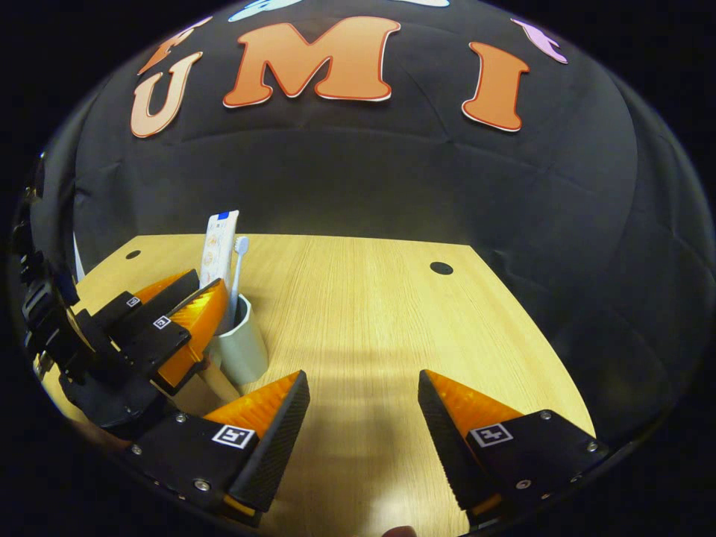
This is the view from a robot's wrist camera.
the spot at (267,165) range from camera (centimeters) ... 46.4
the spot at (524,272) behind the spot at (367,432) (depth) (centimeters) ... 43.3
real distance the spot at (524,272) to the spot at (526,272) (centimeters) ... 0.9
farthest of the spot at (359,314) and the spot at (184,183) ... spot at (184,183)
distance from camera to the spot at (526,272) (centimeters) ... 61.0
